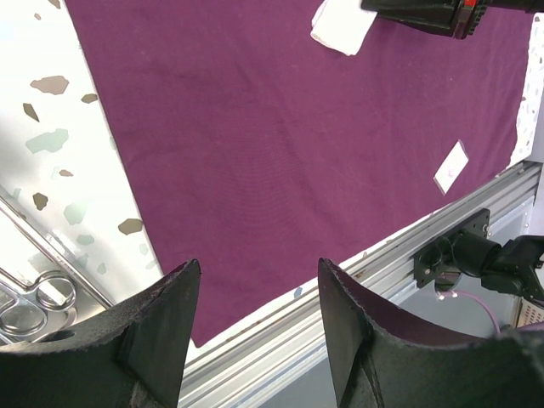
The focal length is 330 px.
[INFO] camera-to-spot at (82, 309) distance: 268 mm.
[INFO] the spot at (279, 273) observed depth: 371 mm.
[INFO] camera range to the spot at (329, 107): 339 mm.
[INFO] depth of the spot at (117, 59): 228 mm.
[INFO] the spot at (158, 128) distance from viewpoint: 256 mm.
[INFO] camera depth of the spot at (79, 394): 55 mm.
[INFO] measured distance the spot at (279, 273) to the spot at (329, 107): 186 mm.
